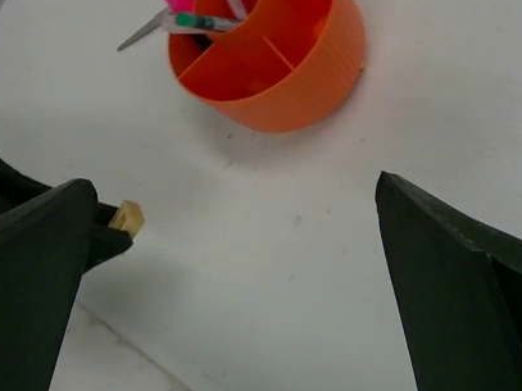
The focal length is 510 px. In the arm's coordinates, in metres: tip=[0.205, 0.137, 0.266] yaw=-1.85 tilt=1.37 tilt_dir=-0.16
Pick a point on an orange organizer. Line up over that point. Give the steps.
Orange organizer: at (311, 54)
Where the gripper would land: (432, 288)
Offset right in the picture ~ -0.034 m
Offset up in the picture ~ 0.142 m
Picture right, in the arm's axes = (cos(yaw), sin(yaw)) = (cos(-1.85), sin(-1.85)) = (-0.276, -0.961)
Picture up, in the arm's axes = (-sin(yaw), cos(yaw)) = (0.961, -0.276)
Move = offset right * picture right + offset up * picture up = -0.034 * (-0.276, -0.961) + 0.142 * (0.961, -0.276) = (0.146, -0.007) m
Target = tip + move = (0.205, 0.137) + (0.146, -0.007) = (0.351, 0.130) m
Distance to move = sqrt(0.146**2 + (-0.007)**2) = 0.146 m
Lined up before moving (within 0.02 m)? 0.146 >= 0.02, so no
